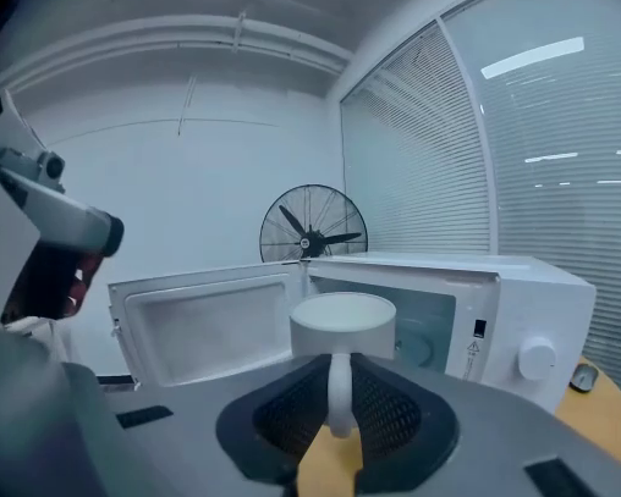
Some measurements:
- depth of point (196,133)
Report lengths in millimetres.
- 1363 millimetres.
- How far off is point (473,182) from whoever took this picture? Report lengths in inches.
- 23.2 inches.
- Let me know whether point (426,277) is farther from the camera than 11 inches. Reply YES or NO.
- NO.
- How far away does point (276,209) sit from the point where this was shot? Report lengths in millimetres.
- 1323 millimetres.
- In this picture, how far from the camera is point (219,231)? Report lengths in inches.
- 56.2 inches.
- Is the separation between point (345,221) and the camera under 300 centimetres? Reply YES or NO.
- YES.
